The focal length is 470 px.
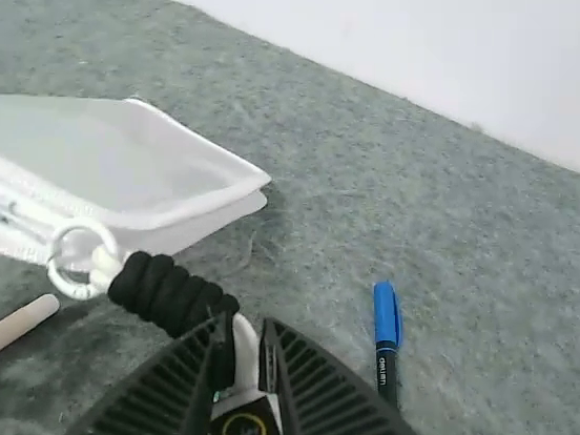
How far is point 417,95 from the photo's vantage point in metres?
0.497

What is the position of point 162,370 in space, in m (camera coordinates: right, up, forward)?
(-0.028, -0.033, 0.101)

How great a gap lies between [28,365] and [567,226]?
40.8 cm

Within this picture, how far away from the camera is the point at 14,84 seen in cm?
39.3

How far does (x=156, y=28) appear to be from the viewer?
0.482m

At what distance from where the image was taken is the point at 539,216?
40.1 cm

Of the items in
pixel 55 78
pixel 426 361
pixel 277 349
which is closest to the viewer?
pixel 277 349

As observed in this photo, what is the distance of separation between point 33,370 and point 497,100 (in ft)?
1.492

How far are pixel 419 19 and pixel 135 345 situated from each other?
394mm

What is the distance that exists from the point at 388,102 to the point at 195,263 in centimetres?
26.3

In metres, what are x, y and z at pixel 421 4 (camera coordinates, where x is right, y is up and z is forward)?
(0.125, 0.202, 0.461)

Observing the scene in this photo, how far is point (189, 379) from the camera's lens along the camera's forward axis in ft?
0.335

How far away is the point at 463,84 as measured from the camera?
1.573 ft

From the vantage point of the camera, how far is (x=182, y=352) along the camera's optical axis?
109mm

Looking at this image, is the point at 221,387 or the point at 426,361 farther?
the point at 426,361

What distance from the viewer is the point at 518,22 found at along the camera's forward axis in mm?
442

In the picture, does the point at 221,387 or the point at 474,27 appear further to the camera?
the point at 474,27

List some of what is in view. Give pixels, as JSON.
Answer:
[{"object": "pale ring", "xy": [77, 259]}]
